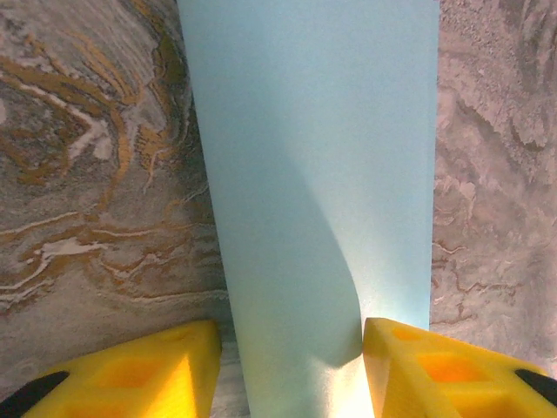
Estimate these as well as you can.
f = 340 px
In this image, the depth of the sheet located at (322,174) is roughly 83 mm.
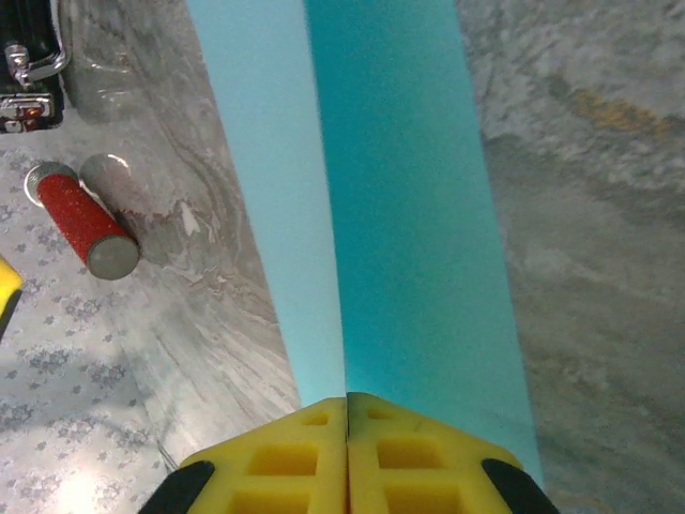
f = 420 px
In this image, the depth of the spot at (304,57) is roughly 104 mm.
